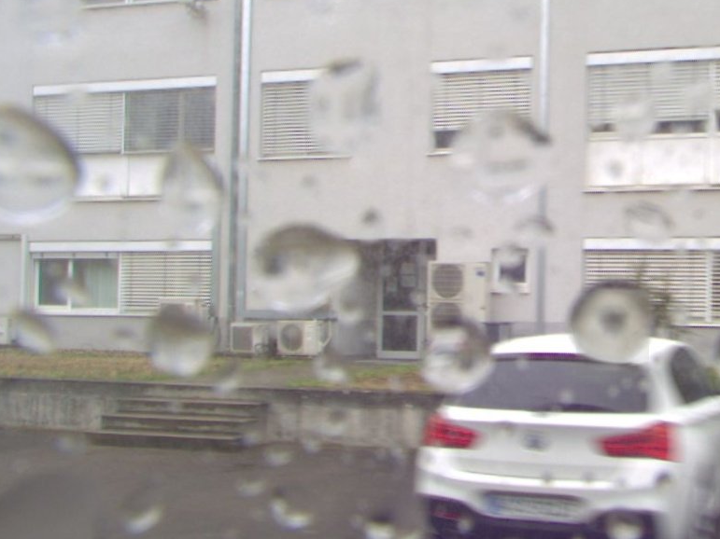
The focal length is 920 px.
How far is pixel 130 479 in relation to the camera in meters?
8.95

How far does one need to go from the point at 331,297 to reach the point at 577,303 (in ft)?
15.3

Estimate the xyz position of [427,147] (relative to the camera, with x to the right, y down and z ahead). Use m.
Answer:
(1.25, -2.12, 16.73)

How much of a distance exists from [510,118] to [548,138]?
846 mm

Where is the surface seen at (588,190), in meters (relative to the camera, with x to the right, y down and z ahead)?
(3.95, -1.33, 15.48)

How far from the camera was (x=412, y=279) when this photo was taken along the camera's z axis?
18.6 metres

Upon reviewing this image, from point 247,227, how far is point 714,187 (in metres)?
8.69

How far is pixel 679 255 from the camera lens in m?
14.7

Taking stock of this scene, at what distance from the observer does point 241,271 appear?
59.8 ft

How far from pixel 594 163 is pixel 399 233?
12.3ft

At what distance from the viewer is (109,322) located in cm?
1951

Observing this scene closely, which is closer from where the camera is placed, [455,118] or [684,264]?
[684,264]

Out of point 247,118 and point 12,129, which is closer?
point 247,118

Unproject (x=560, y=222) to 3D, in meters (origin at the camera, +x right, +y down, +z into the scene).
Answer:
(3.47, -0.80, 15.56)

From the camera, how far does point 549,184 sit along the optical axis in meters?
15.7

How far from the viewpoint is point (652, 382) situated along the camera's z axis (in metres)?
5.13

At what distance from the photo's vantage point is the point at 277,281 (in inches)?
712

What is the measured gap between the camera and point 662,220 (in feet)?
48.5

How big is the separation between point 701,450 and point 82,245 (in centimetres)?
1656

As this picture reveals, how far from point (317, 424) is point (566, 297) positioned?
597 centimetres

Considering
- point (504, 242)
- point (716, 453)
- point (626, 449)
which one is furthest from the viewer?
point (504, 242)

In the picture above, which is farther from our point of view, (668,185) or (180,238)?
(180,238)

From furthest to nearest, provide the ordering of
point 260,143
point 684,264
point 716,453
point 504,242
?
point 260,143 > point 504,242 > point 684,264 > point 716,453
